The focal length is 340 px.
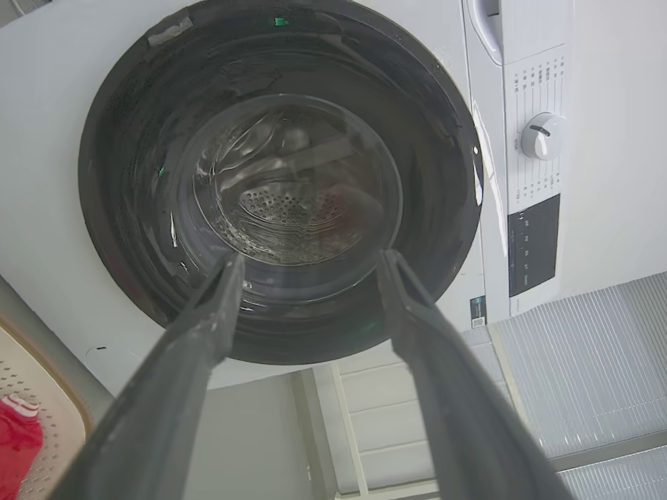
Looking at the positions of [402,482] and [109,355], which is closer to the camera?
[109,355]

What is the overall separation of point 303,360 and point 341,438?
1.606 metres

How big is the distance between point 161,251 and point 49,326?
0.935ft

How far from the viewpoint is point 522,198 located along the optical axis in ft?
1.588

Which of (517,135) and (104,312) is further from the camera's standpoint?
(104,312)

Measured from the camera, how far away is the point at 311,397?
6.283ft

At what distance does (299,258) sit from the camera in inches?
21.75

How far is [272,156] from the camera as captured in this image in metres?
0.460

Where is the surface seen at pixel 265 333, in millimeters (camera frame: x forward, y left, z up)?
(523, 106, -128)

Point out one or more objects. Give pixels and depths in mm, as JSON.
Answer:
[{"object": "door", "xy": [280, 180], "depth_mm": 482}]

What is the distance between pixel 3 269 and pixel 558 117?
2.618 feet

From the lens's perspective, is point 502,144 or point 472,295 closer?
point 502,144

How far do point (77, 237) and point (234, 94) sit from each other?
302mm

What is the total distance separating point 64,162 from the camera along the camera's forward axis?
39.8 cm

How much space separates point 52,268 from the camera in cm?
47.6

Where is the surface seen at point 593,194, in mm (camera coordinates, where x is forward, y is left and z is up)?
(517, -389, 84)

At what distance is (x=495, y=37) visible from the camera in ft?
1.226

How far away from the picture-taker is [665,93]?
1.467 ft
